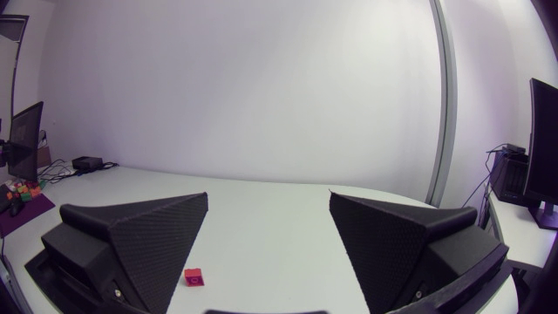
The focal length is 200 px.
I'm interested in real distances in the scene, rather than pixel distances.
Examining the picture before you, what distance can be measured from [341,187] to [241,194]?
1.282 ft

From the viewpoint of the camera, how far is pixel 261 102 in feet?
2.503

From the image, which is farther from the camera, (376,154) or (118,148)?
(118,148)

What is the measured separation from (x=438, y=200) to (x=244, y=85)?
34.12 inches

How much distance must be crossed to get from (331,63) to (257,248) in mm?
681

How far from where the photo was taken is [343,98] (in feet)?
2.389

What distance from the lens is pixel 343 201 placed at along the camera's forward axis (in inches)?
3.65

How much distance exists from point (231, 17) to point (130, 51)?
578 mm

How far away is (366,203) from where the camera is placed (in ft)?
0.246

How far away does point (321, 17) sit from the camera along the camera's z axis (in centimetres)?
65.9

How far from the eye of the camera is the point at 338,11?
0.645m

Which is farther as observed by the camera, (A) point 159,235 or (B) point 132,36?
(B) point 132,36

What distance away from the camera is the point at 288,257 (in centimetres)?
37.5

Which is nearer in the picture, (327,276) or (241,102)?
(327,276)

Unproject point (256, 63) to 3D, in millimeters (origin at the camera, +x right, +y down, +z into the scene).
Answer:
(-58, -328, 730)

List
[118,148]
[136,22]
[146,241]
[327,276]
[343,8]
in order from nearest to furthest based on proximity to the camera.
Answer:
[146,241]
[327,276]
[343,8]
[136,22]
[118,148]

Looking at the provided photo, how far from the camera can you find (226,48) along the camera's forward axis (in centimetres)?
72.5

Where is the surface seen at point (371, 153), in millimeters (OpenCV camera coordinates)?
(422, 26, 763)

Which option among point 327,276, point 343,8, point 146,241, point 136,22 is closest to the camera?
point 146,241

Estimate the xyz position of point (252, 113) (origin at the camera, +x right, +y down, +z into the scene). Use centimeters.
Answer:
(-7.6, -13.1, 77.7)

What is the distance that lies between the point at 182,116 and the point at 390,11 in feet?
3.433

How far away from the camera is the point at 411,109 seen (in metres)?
0.700

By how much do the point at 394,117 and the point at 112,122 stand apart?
4.686ft
